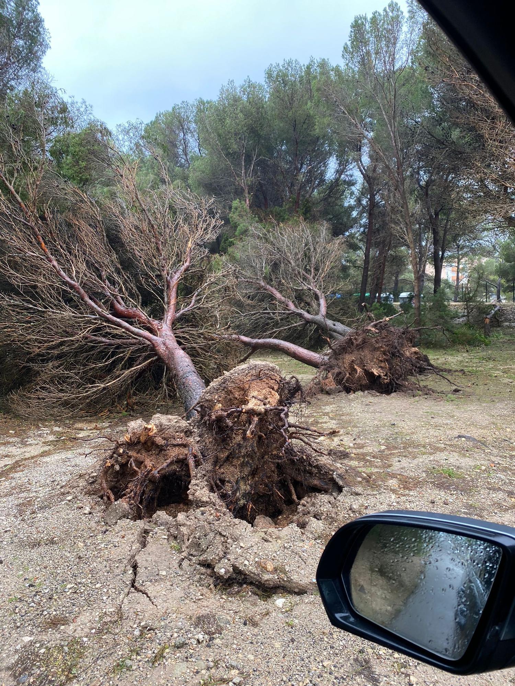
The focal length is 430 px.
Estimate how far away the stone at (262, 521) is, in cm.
298.2
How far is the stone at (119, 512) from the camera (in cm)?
302.3
